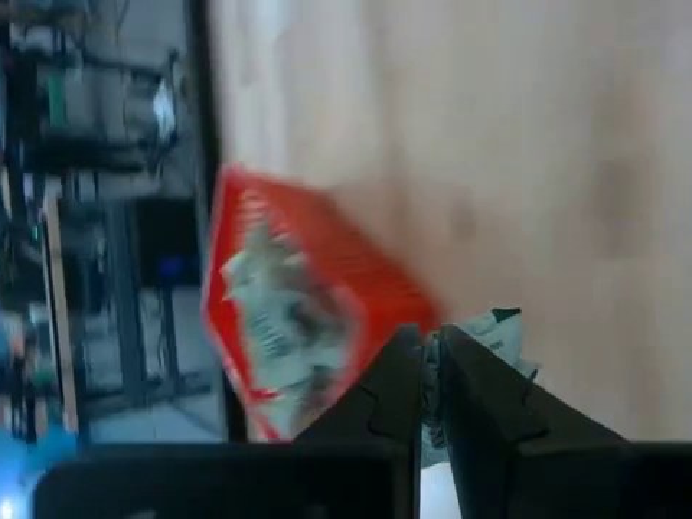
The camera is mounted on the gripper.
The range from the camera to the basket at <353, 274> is 8.1 in.
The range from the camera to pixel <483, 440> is 2.6 in.
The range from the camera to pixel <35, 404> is 111.0 in.
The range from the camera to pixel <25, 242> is 113.8 in.
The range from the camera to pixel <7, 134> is 106.8 in.
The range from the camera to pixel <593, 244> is 6.0 in.
